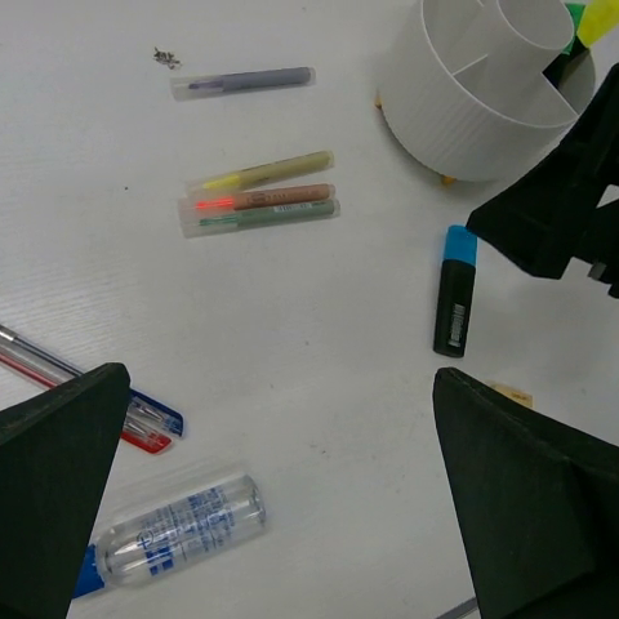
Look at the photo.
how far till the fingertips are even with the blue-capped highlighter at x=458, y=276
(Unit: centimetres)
approximately 18.4 centimetres

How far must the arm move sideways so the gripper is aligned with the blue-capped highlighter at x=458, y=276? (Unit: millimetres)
right: 127 millimetres

